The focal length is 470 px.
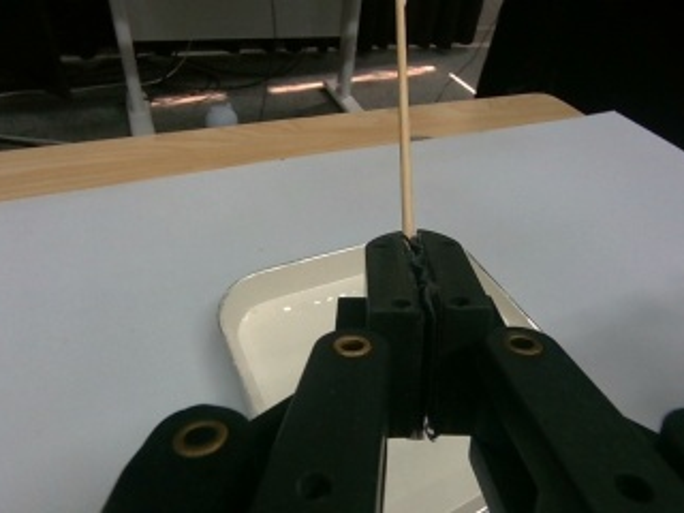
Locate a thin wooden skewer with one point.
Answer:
[405,129]

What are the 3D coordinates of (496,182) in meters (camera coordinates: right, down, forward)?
(0.127, -0.060, 0.373)

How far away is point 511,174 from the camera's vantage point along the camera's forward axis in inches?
15.23

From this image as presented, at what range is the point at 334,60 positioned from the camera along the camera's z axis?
2100 mm

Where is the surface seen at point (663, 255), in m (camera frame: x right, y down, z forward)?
(0.236, -0.001, 0.327)

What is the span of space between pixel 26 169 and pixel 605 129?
1.736 feet

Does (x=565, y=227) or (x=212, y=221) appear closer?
(x=212, y=221)

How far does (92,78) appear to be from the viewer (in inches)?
66.30

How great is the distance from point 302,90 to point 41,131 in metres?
0.904

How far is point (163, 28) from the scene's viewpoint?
1.473 metres

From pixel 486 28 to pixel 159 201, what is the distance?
102.74 inches

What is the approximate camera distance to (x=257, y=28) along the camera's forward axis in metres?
1.575

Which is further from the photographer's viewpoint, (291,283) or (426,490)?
(291,283)

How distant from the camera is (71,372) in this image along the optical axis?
0.716 ft

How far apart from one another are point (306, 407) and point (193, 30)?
169.5 centimetres

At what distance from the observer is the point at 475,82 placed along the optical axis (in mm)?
2129

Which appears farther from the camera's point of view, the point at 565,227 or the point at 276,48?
the point at 276,48

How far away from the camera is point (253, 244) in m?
0.292
